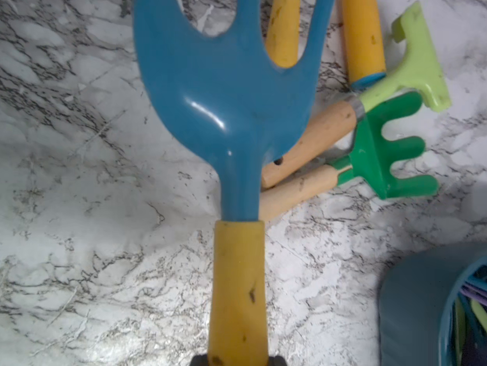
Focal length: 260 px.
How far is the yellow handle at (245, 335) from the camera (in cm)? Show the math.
Physical span: about 1.7 cm
Edges: (209, 335), (267, 335)
Span in pixels = 267 - 209 = 58 px
Depth = focal length * physical span / span in pixels = 260 * 1.7 / 58 = 7.6 cm
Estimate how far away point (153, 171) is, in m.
0.172
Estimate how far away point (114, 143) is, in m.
0.164
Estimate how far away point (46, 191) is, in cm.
15.6
